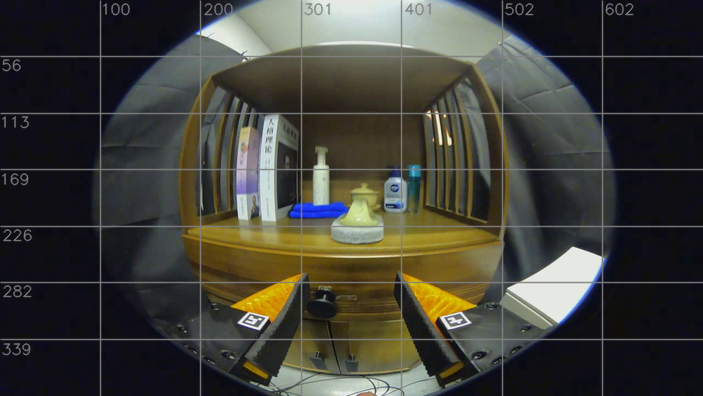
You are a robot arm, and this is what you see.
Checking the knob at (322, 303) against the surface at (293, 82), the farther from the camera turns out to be the surface at (293, 82).
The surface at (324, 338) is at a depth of 23 centimetres.
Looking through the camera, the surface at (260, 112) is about 46 centimetres away.
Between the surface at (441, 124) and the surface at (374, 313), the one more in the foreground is the surface at (374, 313).
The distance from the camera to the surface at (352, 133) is 54 centimetres.
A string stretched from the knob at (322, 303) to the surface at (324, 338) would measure 16 centimetres.
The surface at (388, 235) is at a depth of 27 centimetres.
